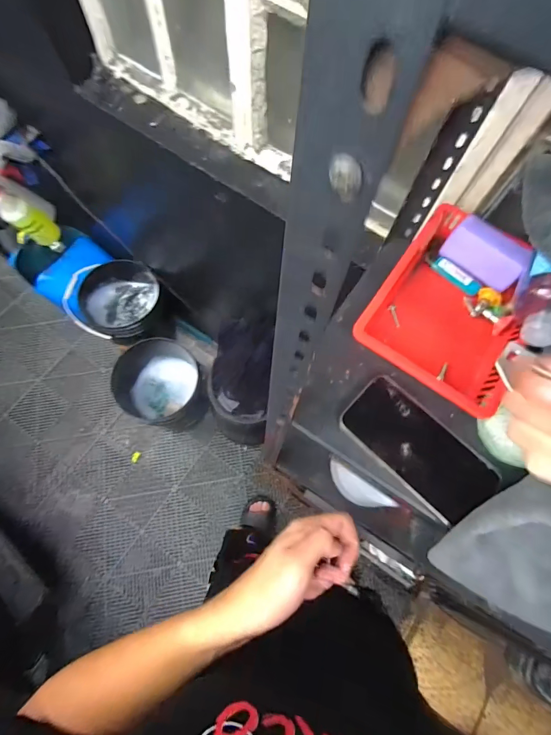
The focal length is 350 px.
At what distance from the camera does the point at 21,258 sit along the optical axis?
1.550 metres

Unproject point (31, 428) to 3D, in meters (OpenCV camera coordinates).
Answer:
(-1.085, 0.270, 1.566)

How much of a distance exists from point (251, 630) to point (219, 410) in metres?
0.903

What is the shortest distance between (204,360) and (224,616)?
1471 mm

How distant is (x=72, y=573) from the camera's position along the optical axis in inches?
53.15

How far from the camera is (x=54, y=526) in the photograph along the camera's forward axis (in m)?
1.495

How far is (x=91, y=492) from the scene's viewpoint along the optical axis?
149.2 cm

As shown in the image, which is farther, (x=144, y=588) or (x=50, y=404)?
(x=50, y=404)

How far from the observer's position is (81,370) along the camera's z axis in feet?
5.517

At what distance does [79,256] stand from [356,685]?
1674mm

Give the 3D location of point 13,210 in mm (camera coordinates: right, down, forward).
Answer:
(-791, -475, 1066)

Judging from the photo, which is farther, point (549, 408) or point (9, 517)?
point (9, 517)

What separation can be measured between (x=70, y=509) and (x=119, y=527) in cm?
26.3

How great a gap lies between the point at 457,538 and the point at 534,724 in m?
1.646

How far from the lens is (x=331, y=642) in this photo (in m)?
0.612

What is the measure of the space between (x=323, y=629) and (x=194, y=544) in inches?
36.58

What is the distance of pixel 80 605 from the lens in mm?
1318

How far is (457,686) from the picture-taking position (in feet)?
4.163

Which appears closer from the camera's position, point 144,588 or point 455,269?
point 455,269

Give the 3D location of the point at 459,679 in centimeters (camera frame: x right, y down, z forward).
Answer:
(66.5, 112.6, 127.4)

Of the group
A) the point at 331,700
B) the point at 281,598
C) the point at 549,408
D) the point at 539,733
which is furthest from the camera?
the point at 539,733

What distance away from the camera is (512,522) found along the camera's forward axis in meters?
0.306

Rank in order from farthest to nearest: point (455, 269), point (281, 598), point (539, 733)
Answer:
point (539, 733)
point (455, 269)
point (281, 598)
